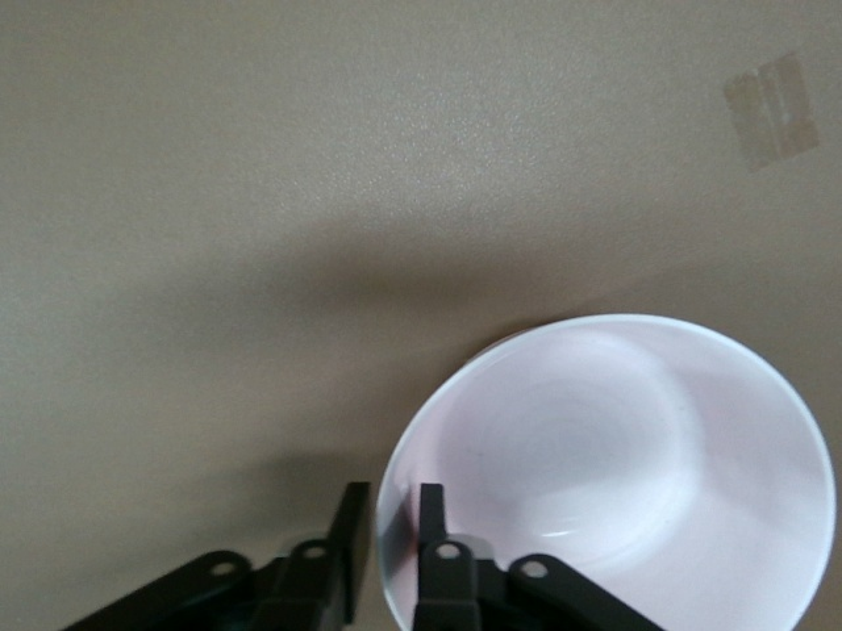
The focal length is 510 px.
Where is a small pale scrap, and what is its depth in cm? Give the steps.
Location: (767, 99)
Edges: (758, 68), (786, 157)
Size in the image = sqrt((786 - 758)^2 + (157 - 68)^2) = 93 px
Real size: about 2.8 cm
Depth = focal length * real size / size in the image = 510 * 2.8 / 93 = 15.4 cm
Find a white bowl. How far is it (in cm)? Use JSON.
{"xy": [633, 447], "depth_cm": 16.2}
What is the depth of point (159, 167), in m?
0.16
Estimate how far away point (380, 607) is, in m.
0.19
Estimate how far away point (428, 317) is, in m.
0.17
